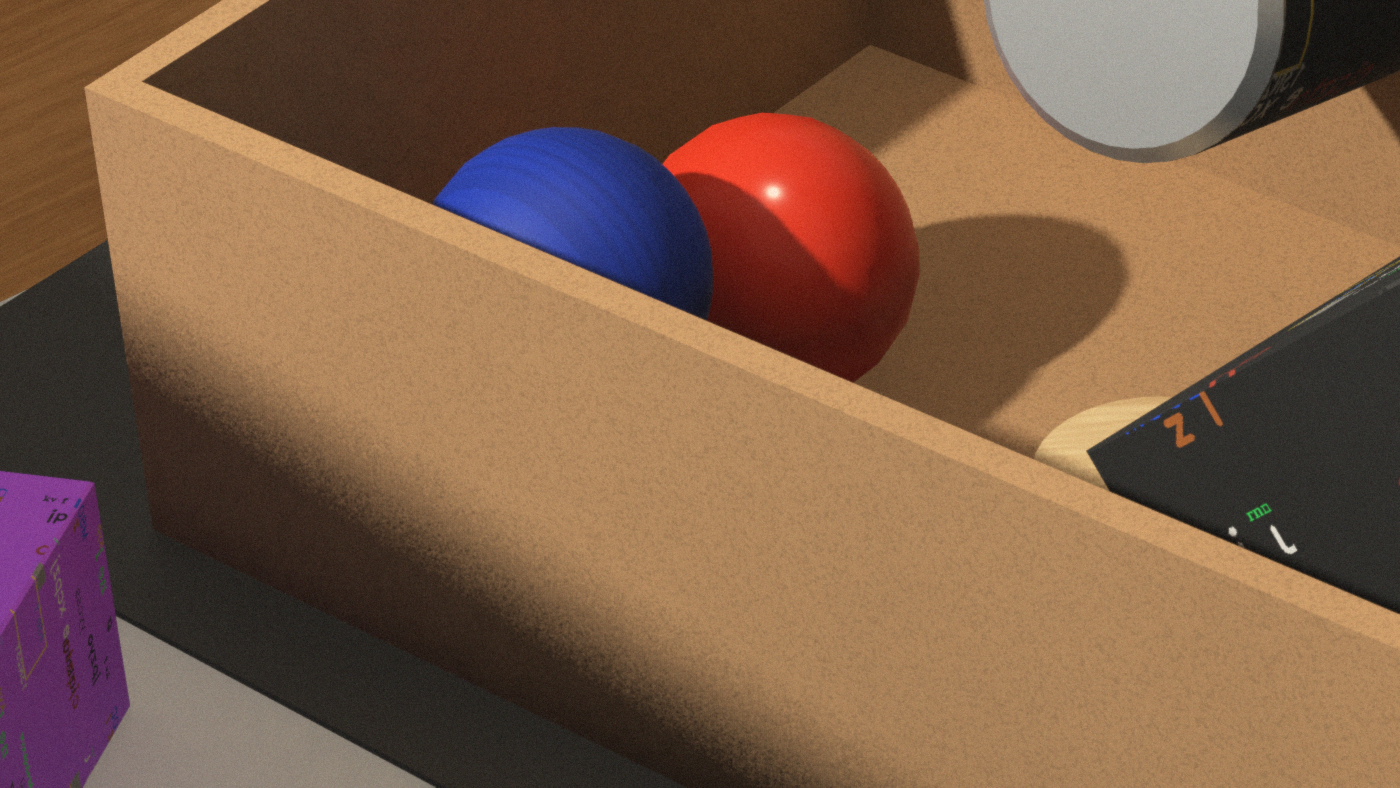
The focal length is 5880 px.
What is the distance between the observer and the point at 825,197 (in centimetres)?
132.4

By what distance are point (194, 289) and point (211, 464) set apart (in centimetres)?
4.9

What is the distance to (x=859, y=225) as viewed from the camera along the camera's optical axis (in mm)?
1326

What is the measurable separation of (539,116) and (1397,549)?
0.979 ft

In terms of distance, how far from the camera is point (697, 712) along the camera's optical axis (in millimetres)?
1240

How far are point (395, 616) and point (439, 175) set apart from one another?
4.87 inches

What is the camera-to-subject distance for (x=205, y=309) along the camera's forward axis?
128.8 centimetres

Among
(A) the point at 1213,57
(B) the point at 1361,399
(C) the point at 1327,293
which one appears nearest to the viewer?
(B) the point at 1361,399

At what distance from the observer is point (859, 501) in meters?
1.169

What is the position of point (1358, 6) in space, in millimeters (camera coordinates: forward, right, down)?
(1266, 142, -83)

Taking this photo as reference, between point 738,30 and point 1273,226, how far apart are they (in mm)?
141

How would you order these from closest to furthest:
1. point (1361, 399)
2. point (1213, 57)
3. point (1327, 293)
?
1. point (1361, 399)
2. point (1213, 57)
3. point (1327, 293)

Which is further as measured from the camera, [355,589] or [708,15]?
[708,15]

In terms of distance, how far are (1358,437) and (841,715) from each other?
0.404 feet

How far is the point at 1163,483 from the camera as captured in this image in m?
1.207

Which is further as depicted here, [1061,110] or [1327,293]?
[1327,293]

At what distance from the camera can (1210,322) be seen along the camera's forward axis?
4.523ft

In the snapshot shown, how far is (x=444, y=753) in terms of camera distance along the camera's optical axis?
4.172ft

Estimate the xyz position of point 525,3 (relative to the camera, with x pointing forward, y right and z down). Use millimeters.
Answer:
(1374, -41, -91)

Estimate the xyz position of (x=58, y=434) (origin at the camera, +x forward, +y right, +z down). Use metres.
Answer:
(1.380, -0.151, 0.010)

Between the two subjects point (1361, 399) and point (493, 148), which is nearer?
point (1361, 399)

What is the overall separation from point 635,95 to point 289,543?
16.9 cm

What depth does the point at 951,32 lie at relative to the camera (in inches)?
57.75
